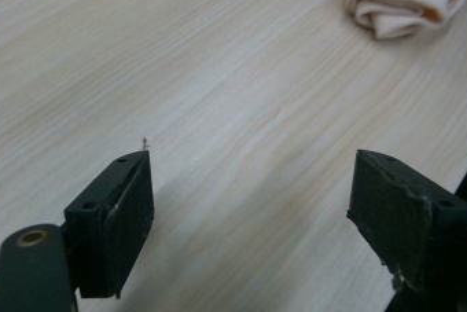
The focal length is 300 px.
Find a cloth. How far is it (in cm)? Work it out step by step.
Location: (404, 6)
Opposite edges: (346, 10), (458, 10)
Span in pixels = 458 − 346 = 112 px
True span ≈ 5.7 cm
Depth = focal length × true span / span in pixels = 300 × 5.7 / 112 = 15.3 cm
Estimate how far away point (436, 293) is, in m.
0.065
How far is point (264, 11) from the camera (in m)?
0.157
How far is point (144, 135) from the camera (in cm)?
12.3
